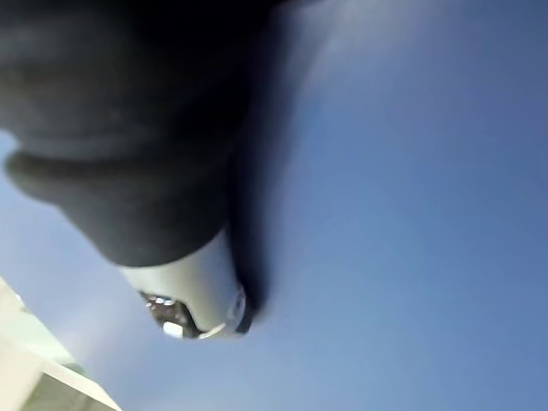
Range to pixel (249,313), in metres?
Around 0.115 metres.
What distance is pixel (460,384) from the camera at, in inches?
3.8 inches from the camera.
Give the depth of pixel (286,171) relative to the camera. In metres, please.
I'd estimate 0.083 metres.
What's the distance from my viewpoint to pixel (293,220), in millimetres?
I'd estimate 89 millimetres.
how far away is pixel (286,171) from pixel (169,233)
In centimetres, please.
Somewhere around 3.3 centimetres.
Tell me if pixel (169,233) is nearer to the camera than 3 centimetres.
no
